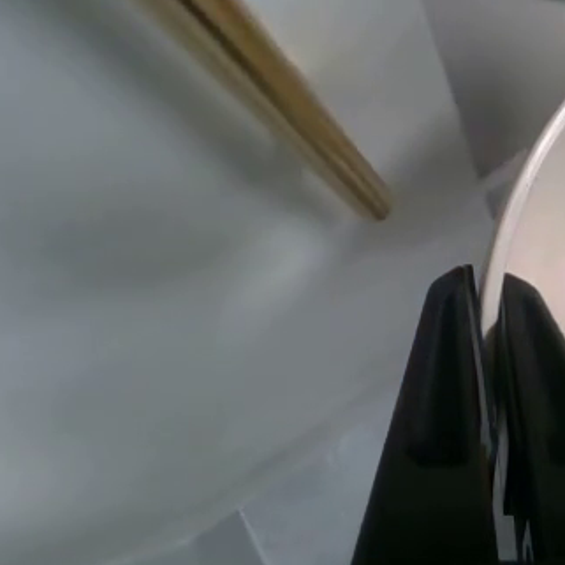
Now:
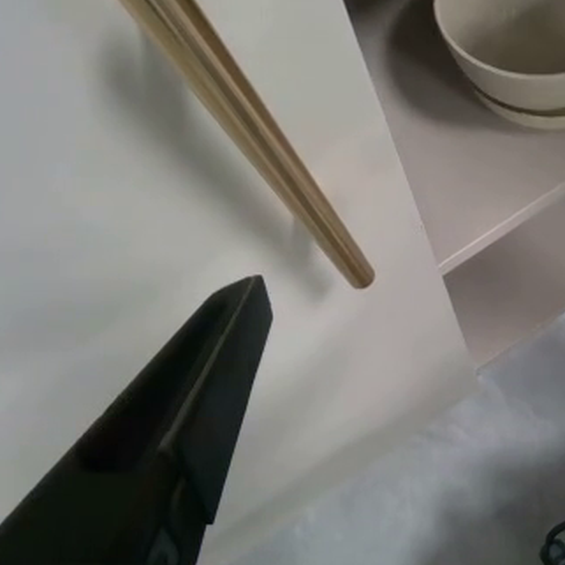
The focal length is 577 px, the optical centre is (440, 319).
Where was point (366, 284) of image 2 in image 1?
[382, 215]
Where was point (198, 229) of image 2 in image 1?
[127, 151]
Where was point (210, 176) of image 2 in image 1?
[123, 64]
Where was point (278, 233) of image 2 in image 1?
[259, 151]
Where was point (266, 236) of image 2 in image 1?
[241, 157]
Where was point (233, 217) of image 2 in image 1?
[180, 130]
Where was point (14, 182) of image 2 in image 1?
out of view
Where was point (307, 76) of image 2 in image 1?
out of view
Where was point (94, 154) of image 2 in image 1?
out of view
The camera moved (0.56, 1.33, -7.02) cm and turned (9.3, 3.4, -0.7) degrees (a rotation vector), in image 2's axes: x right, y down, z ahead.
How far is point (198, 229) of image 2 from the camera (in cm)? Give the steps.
Same point in image 1: (127, 151)
Lens distortion: small
Without the rotation = (127, 151) rotated by (-9.3, -3.4, 0.7) degrees = (94, 241)
Shift in x = 94 - 198 = -104 px
Pixels from centre = 94 - 440 = -346 px
Depth = (focal length * move right - pixels from centre * move ahead) / shift = (577 * 0.56 - (-346) * (-7.02)) / (-104) = (323.12 - 2428.92) / (-104) = -2105.8 / (-104) = 20.2 cm
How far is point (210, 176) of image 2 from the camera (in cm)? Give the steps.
Same point in image 1: (123, 64)
Lens distortion: small
Without the rotation = (123, 64) rotated by (-9.3, -3.4, 0.7) degrees = (99, 159)
Shift in x = 99 - 210 = -111 px
Pixels from centre = 99 - 440 = -341 px
Depth = (focal length * move right - pixels from centre * move ahead) / shift = (577 * 0.56 - (-341) * (-7.02)) / (-111) = (323.12 - 2393.82) / (-111) = -2070.7 / (-111) = 18.7 cm
